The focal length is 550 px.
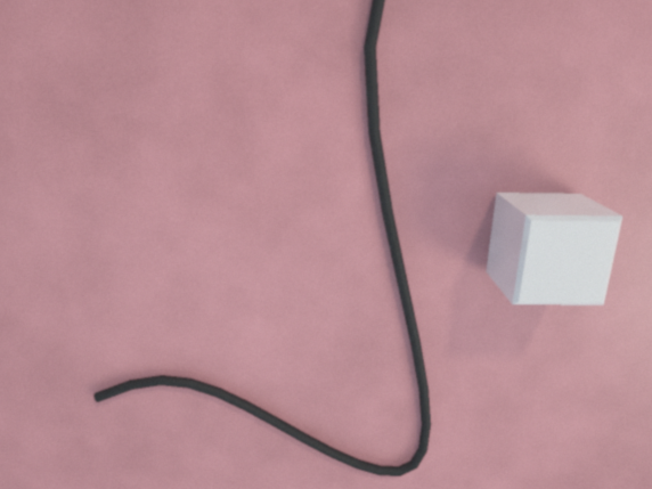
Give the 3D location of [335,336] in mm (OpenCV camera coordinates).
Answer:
(4, 39, 232)

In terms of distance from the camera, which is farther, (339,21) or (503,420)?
(503,420)

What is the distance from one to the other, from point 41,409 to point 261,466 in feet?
0.33

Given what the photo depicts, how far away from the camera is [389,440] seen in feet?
0.82

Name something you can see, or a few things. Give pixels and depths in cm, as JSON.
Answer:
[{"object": "cube", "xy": [552, 247], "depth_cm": 18.6}]

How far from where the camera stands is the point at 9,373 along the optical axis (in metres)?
0.23

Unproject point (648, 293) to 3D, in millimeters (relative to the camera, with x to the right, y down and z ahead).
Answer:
(135, 21, 230)

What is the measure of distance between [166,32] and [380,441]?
0.19 meters

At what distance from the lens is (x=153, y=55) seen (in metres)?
0.19

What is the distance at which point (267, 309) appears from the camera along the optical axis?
226 mm

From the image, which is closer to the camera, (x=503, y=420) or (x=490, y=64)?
(x=490, y=64)

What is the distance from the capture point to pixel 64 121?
198 mm

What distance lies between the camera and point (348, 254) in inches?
8.65

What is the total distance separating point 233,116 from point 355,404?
13.4 cm

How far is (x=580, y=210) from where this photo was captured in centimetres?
19.0

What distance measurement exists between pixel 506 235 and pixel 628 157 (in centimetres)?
5.9

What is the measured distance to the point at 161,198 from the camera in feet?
0.69

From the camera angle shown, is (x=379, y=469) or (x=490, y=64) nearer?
(x=490, y=64)
